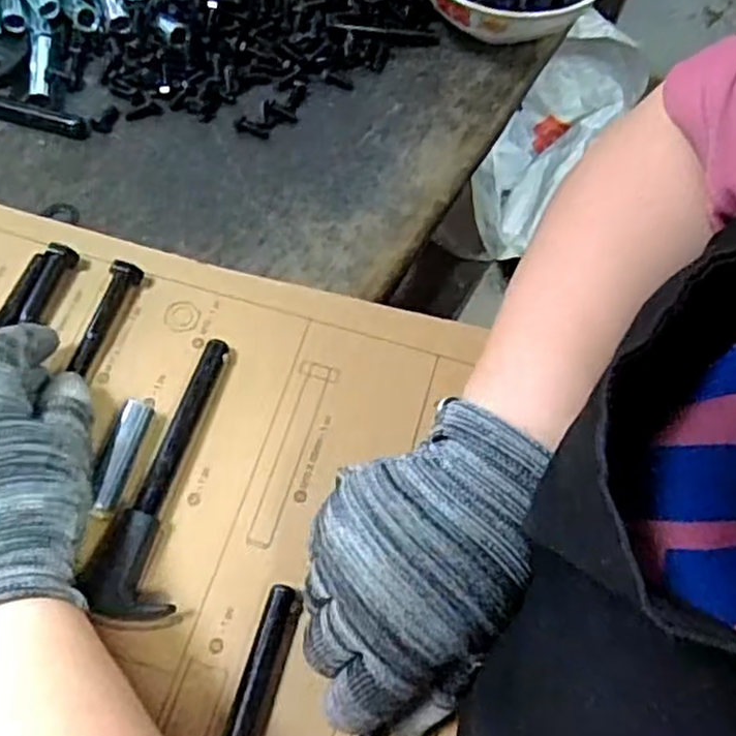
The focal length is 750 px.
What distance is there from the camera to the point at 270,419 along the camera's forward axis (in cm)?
36.2

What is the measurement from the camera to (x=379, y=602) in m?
0.258

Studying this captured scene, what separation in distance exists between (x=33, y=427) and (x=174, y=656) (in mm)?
110

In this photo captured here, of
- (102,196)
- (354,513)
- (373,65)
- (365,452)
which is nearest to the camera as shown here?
(354,513)

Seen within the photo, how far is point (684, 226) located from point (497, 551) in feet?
0.486

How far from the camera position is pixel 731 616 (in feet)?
0.605

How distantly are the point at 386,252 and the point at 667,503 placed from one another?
236mm

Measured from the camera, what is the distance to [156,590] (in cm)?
32.7

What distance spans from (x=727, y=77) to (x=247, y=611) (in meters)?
0.294

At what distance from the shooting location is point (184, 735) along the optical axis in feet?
0.993

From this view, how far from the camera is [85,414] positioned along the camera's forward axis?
0.325 metres

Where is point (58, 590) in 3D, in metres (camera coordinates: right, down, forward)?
(-0.105, 0.075, 0.261)

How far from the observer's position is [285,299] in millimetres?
387

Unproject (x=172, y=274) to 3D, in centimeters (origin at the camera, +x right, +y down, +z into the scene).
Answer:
(-10.2, -4.9, 39.0)

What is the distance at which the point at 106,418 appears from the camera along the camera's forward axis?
361mm

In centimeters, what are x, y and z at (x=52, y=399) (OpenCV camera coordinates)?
(-13.6, 1.3, 32.5)

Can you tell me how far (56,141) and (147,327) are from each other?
14.8 cm

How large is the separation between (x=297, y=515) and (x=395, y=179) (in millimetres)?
211

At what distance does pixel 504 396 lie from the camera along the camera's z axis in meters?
0.287

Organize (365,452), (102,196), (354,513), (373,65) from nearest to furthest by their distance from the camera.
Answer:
(354,513) → (365,452) → (102,196) → (373,65)

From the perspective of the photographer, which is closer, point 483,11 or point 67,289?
point 67,289

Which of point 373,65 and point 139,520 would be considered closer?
point 139,520

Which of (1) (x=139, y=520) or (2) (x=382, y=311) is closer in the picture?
(1) (x=139, y=520)
